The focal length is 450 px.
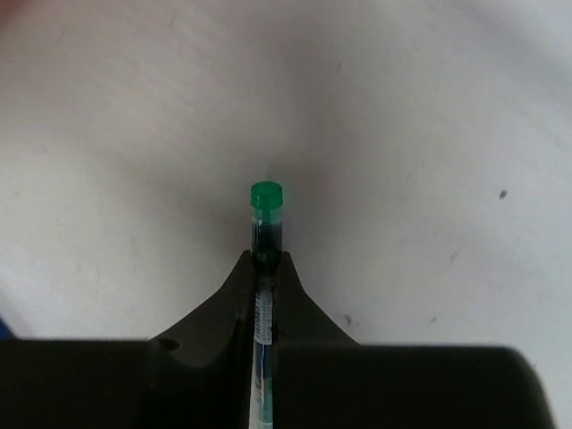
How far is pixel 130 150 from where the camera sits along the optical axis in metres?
0.133

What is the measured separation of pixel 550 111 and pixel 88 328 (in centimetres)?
17.6

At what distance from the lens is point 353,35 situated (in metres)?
0.112

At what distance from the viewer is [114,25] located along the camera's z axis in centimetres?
11.5

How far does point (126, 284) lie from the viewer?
0.534 ft

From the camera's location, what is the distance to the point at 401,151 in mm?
128

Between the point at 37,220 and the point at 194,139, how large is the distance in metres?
0.065

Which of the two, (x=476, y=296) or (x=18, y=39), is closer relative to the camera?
(x=18, y=39)

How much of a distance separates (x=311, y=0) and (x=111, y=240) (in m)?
0.100

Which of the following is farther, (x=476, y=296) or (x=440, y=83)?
(x=476, y=296)

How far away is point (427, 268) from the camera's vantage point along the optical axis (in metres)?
0.150

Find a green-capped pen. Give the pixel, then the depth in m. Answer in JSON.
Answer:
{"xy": [266, 205], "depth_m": 0.133}

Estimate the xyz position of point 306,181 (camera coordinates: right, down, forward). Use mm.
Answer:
(6, -10, 135)

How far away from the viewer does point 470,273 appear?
0.492ft

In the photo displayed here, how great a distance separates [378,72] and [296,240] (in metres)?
0.059

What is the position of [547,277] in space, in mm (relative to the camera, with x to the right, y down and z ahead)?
(88, 21, 149)

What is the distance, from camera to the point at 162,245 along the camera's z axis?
0.152 metres

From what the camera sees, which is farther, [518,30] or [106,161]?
[106,161]
